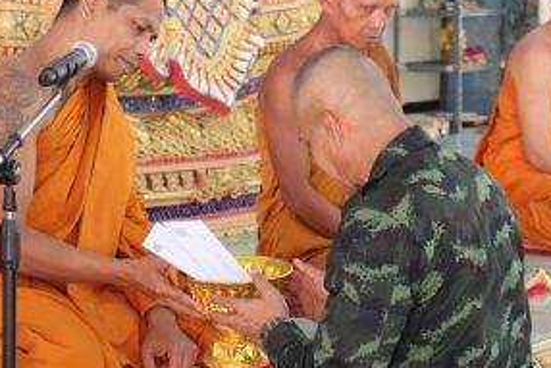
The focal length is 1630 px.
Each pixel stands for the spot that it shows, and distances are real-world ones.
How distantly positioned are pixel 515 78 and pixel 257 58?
47.7 inches

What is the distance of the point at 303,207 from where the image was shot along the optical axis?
4123 mm

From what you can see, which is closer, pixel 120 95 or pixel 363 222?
pixel 363 222

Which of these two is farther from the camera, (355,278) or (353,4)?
(353,4)

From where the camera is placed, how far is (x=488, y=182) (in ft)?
8.34

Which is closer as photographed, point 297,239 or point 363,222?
point 363,222

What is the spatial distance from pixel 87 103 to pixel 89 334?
0.50m

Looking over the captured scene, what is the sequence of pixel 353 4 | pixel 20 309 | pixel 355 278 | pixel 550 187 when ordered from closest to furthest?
pixel 355 278 → pixel 20 309 → pixel 353 4 → pixel 550 187

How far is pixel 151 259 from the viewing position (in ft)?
11.2

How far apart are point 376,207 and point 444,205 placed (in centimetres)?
10

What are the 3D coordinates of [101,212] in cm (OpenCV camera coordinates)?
(-37, 6, 347)

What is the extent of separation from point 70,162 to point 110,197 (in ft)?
0.38

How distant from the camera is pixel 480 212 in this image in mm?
2485

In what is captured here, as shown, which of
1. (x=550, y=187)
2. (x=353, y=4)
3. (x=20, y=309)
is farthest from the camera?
(x=550, y=187)

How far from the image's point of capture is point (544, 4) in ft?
36.2

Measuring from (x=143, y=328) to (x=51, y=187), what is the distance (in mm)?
394

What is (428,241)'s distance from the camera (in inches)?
95.3

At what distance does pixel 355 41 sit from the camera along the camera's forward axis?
4.22 meters

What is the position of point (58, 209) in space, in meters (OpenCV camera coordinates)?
(-0.46, 0.05, 3.45)

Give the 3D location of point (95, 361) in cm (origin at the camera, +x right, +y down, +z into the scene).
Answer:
(-37, 36, 330)

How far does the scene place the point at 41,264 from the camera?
10.9 ft

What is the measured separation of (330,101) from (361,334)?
375mm

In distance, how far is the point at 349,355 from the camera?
2.45 m
